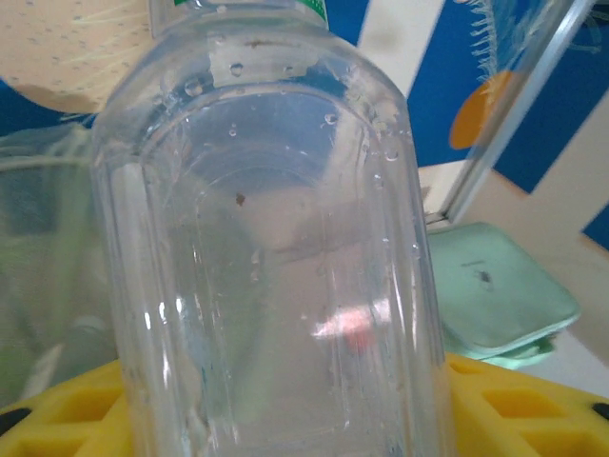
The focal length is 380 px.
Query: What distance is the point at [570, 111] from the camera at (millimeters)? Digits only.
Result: 650
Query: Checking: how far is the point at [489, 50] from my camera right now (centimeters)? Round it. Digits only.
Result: 61
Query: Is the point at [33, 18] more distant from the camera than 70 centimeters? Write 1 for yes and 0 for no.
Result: 0
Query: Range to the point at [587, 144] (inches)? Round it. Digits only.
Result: 25
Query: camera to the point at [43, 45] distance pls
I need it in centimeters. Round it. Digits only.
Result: 32
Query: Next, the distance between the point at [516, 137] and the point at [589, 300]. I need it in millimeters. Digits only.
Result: 333
